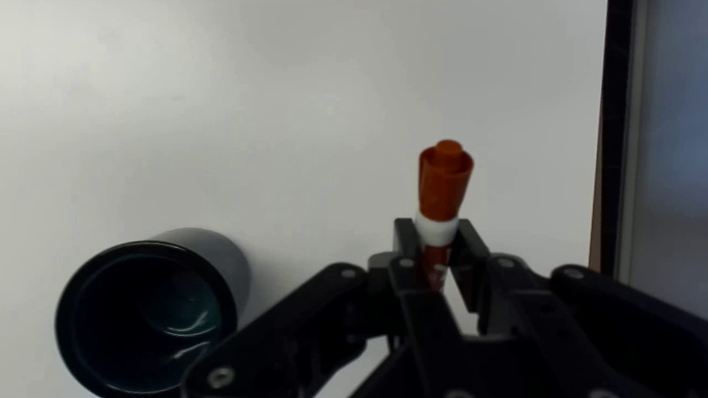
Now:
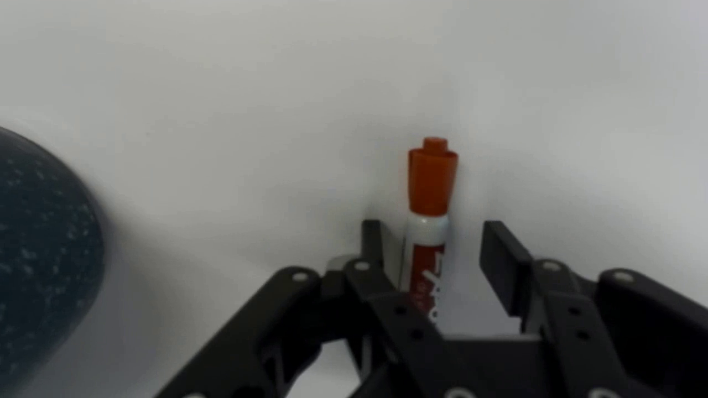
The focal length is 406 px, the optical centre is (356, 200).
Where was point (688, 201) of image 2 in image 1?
[514, 148]
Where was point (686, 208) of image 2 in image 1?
[515, 151]
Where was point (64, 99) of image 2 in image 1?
[218, 209]
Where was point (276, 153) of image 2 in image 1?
[308, 200]
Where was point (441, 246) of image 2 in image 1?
moved
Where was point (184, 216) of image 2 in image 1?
[278, 242]
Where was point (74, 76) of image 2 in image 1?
[220, 199]
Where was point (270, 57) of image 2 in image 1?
[291, 161]
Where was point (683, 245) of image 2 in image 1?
[526, 169]
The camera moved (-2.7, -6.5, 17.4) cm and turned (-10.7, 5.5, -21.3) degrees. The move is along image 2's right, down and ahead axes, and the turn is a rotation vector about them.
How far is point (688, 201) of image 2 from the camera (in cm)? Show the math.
In image 1: (514, 148)
Lens distortion: small
Corrected for the turn = (514, 148) rotated by (10.7, -5.5, 21.3) degrees = (497, 128)
Parallax in x = 497 - 688 = -191 px
Pixels from centre = 497 - 356 = 141 px
Depth = (focal length * move right - pixels from centre * move ahead) / parallax = (406 * (-2.7) - 141 * 17.4) / (-191) = (-1096.2 - 2453.4) / (-191) = -3549.6 / (-191) = 18.6 cm
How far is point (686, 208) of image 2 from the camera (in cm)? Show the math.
In image 1: (515, 151)
Lens distortion: small
Corrected for the turn = (515, 151) rotated by (10.7, -5.5, 21.3) degrees = (496, 131)
Parallax in x = 496 - 686 = -190 px
Pixels from centre = 496 - 356 = 140 px
Depth = (focal length * move right - pixels from centre * move ahead) / parallax = (406 * (-2.7) - 140 * 17.4) / (-190) = (-1096.2 - 2436) / (-190) = -3532.2 / (-190) = 18.6 cm
